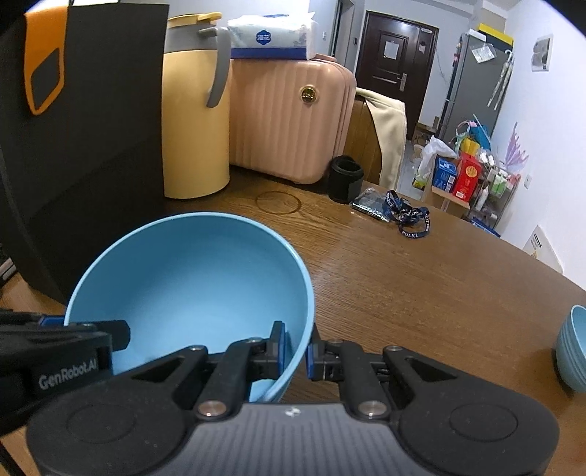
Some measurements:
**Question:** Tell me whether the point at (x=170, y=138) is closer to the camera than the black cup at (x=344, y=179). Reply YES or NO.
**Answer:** YES

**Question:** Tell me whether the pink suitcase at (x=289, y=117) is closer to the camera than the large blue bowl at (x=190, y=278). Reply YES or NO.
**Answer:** NO

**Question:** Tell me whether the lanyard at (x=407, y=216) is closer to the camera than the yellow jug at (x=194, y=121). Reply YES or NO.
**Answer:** NO

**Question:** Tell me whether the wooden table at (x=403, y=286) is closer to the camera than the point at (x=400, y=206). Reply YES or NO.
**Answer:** YES

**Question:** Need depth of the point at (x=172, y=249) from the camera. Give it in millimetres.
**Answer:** 182 millimetres

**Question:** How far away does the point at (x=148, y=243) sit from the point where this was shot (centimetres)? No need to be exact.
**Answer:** 17 centimetres

